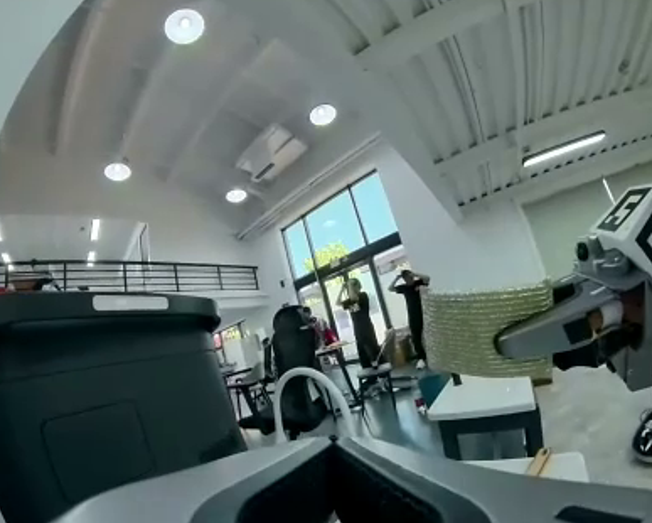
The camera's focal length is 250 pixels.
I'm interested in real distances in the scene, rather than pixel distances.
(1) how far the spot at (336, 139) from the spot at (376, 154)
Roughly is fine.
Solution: 0.9 meters
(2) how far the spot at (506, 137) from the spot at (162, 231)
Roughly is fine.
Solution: 6.2 meters
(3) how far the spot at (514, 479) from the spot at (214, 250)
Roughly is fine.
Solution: 6.8 meters
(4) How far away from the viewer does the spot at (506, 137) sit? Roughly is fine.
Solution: 2.5 meters
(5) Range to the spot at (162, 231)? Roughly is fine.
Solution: 5.1 meters
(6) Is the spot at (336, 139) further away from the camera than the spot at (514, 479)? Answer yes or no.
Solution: yes
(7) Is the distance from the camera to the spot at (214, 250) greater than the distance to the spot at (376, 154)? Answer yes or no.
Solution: yes
